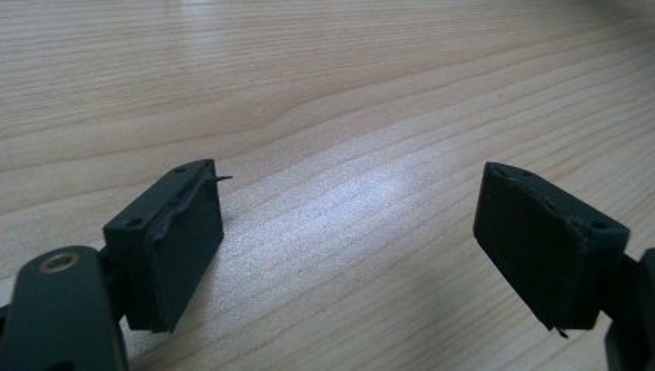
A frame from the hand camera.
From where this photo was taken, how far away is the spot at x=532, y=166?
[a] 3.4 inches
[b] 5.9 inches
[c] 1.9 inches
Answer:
[b]
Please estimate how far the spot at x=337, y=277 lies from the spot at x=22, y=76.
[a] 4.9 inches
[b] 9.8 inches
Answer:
[a]
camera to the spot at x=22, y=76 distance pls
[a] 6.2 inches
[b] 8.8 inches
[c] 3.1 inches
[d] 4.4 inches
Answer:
[d]
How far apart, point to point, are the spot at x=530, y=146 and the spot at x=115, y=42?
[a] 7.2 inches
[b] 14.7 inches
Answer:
[a]
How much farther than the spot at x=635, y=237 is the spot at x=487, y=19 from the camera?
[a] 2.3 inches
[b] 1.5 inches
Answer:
[a]
